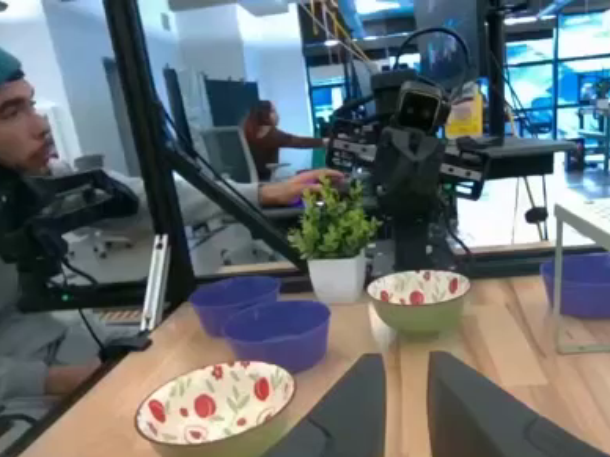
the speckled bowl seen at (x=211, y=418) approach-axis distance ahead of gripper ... 24.7 cm
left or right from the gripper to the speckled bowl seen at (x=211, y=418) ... Left
